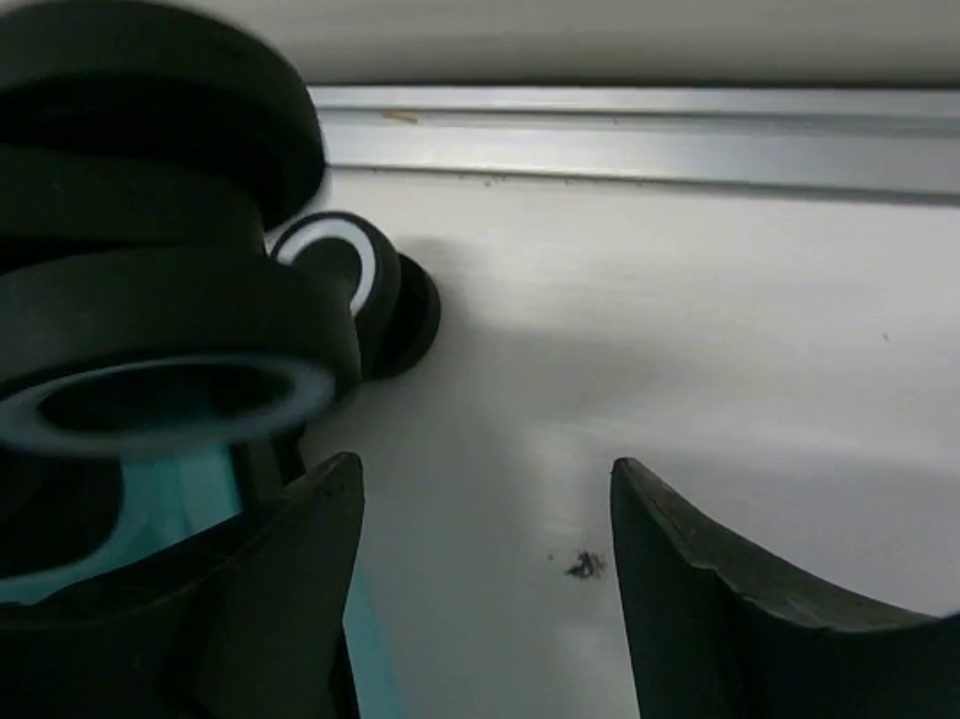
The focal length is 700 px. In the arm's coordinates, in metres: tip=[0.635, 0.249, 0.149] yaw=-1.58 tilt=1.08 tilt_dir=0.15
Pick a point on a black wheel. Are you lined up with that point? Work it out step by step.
Black wheel: at (89, 76)
Going straight down, the gripper lands at: (589, 489)
Offset right in the picture ≈ -0.026 m
Offset up in the picture ≈ 0.047 m
Picture right, in the arm's axes = (cos(yaw), sin(yaw)) = (cos(-1.58), sin(-1.58)) = (-0.009, -1.000)
Picture up, in the arm's axes = (-sin(yaw), cos(yaw)) = (1.000, -0.009)
Move = offset right × picture right + offset up × picture up = -0.026 × (-0.009, -1.000) + 0.047 × (1.000, -0.009) = (0.047, 0.026) m
Goal = tip + move = (0.635, 0.249) + (0.047, 0.026) = (0.682, 0.275) m
Distance to move = √(0.047² + 0.026²) = 0.054 m
Lined up (within 0.02 m)? 0.054 ≥ 0.02, so no
